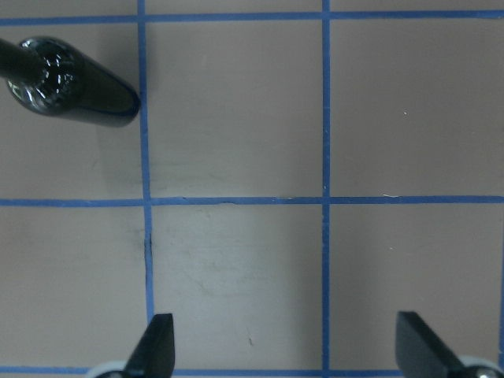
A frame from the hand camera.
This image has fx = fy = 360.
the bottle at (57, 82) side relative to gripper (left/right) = Left
